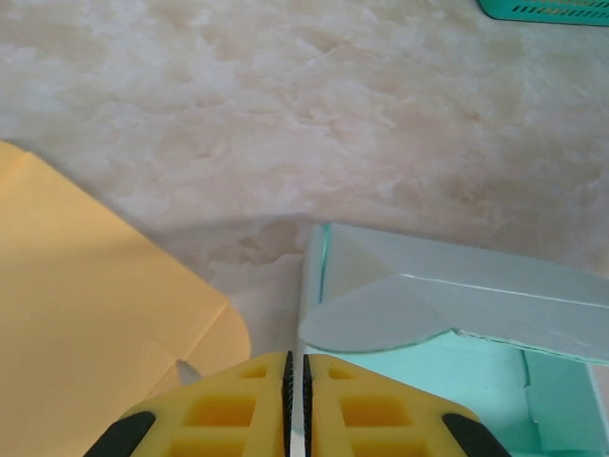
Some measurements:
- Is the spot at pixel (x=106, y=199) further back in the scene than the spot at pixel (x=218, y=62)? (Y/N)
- N
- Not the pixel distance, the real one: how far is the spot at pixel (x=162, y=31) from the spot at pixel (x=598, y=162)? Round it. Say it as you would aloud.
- thirty-nine centimetres
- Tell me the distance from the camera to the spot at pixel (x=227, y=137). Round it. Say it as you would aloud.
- twenty-eight centimetres
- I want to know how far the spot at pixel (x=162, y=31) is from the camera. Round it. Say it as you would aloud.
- thirty-one centimetres
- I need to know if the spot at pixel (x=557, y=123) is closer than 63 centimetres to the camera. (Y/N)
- Y
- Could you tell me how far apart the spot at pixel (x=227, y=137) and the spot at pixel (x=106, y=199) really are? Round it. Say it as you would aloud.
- nine centimetres
